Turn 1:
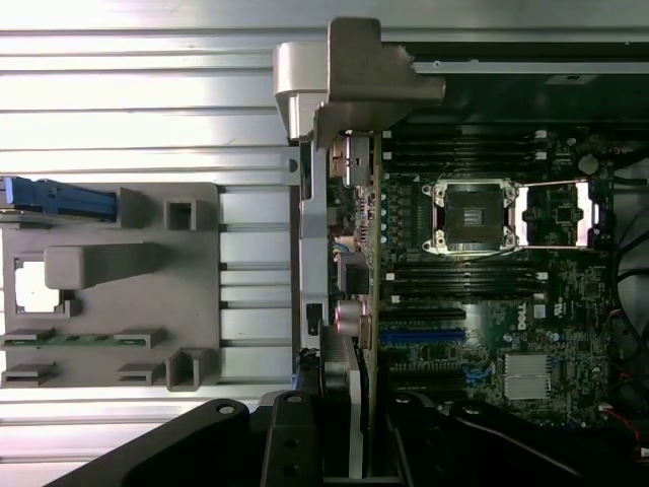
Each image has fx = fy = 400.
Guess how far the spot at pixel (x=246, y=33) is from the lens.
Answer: 40.2 cm.
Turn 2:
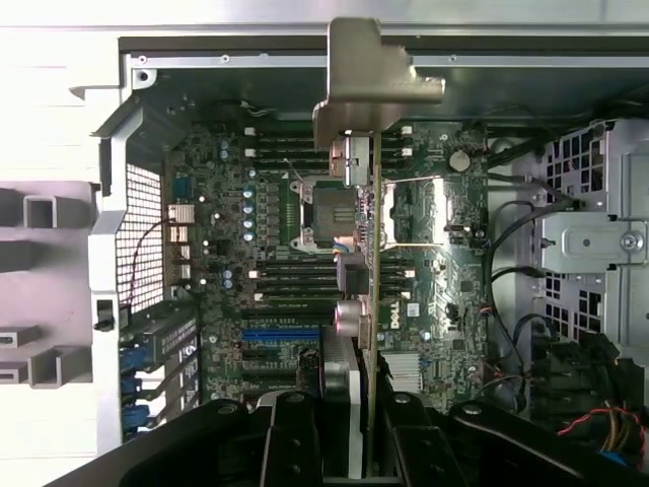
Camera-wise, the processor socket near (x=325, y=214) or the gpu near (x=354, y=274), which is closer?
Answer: The gpu.
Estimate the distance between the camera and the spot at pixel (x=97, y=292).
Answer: 24.1 cm.
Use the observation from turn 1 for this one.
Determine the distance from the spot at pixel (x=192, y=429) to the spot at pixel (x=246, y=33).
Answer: 40.9 cm.
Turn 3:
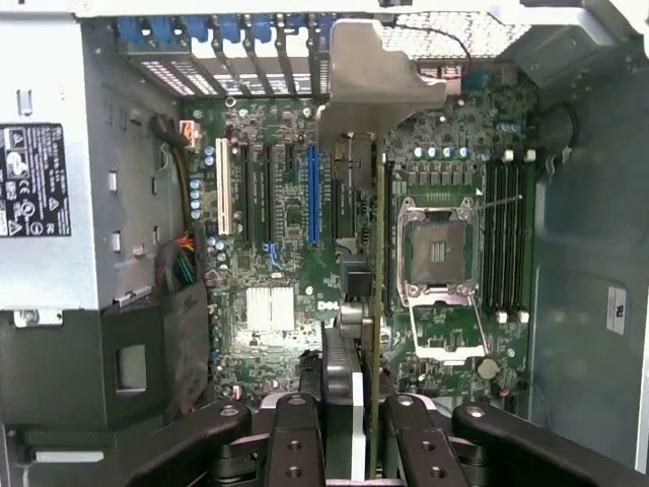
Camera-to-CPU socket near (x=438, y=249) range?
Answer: 37.4 cm.
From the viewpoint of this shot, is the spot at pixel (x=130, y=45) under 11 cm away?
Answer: No.
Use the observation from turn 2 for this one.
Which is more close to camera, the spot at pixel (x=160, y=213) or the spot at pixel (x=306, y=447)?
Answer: The spot at pixel (x=306, y=447).
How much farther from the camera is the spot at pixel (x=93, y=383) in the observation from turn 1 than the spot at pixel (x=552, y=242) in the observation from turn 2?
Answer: 9.3 cm.
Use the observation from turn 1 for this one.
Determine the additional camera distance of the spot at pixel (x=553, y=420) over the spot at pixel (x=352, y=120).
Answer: 29.0 cm.
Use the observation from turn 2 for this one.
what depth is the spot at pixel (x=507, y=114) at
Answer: 36.8 cm.
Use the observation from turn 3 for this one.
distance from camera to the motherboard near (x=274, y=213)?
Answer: 37.1 cm.
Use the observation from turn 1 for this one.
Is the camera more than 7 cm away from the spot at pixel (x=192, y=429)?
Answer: Yes.
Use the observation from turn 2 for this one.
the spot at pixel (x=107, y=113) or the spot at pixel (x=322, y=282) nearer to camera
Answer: The spot at pixel (x=107, y=113).
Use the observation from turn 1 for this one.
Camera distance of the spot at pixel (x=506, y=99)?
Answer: 31.2 cm.
